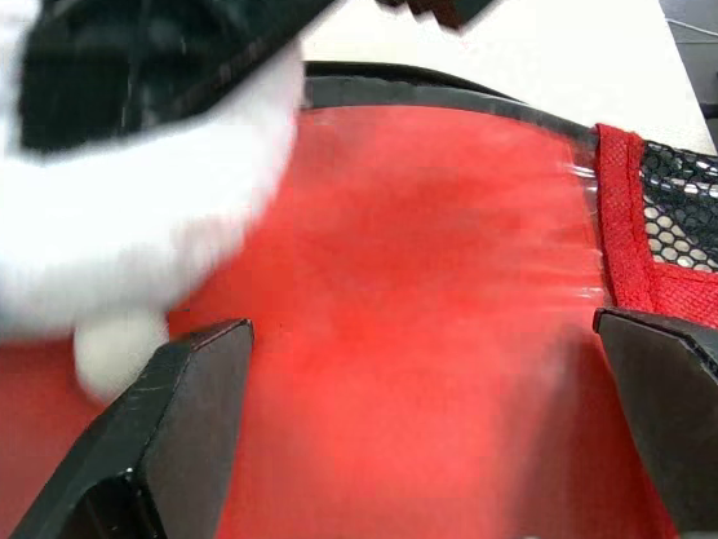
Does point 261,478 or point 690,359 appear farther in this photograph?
point 261,478

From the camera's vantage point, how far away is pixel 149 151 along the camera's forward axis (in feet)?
0.24

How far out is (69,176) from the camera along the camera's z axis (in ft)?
0.23

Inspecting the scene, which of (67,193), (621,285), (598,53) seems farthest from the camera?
(598,53)

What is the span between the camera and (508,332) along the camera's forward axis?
0.365 feet

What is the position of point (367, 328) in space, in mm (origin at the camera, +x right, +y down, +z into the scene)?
(2, 13, 111)

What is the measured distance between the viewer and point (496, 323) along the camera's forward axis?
0.369 feet

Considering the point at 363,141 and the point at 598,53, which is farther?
the point at 598,53

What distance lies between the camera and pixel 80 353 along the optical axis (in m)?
0.09

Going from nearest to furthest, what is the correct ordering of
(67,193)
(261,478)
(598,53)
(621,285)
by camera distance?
(67,193) → (261,478) → (621,285) → (598,53)

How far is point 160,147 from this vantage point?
0.07 metres

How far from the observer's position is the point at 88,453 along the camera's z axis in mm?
61

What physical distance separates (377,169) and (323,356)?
0.05m

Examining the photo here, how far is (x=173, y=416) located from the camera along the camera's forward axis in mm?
67

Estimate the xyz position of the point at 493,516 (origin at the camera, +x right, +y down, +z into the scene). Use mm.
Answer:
(25, 45, 91)

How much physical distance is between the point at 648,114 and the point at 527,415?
124mm

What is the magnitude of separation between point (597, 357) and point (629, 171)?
0.187 ft

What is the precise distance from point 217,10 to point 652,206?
115mm

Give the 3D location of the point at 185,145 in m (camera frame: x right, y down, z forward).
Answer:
(-0.025, -0.018, 0.075)

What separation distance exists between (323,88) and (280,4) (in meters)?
0.08

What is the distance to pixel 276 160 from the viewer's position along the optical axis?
0.09 metres

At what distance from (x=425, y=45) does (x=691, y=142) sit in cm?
9.4

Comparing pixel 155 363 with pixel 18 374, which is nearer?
pixel 155 363
